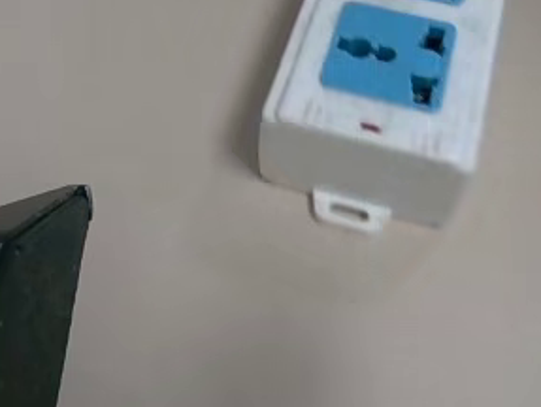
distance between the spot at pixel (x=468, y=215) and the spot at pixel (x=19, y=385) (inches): 5.7
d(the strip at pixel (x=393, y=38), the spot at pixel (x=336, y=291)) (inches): 2.6
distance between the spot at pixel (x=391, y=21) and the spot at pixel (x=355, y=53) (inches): 0.5
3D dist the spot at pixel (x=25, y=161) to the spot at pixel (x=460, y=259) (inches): 4.6
